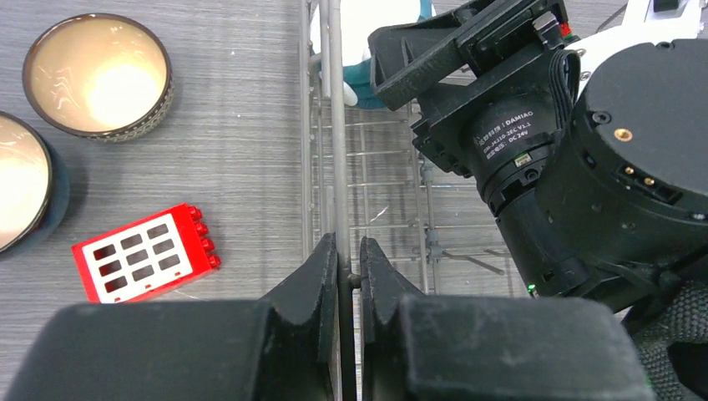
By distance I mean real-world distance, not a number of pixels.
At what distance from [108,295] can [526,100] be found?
330 millimetres

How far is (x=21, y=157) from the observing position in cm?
29.9

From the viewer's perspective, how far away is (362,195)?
0.37m

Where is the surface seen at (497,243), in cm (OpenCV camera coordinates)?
(15.2, 4.3, 38.1)

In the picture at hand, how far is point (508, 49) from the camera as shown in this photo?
0.19 meters

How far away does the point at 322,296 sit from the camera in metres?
0.08

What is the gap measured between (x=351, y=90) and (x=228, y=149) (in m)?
0.15

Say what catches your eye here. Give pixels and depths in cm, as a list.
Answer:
- red block (142,264): 29.6 cm

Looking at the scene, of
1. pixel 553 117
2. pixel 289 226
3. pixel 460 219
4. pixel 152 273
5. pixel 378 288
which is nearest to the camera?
pixel 378 288

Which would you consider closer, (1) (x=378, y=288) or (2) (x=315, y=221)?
(1) (x=378, y=288)

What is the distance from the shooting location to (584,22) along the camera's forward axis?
45.6 centimetres

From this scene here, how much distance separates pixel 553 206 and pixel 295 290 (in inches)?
4.06

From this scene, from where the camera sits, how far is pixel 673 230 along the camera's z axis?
0.10m

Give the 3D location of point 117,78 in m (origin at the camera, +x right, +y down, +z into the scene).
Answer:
(-0.221, -0.116, 0.334)

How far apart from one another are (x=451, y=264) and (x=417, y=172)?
0.10 meters

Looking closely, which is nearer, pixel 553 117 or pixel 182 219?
pixel 553 117

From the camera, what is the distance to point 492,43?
18.0 centimetres

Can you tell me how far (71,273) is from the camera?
31.7 cm
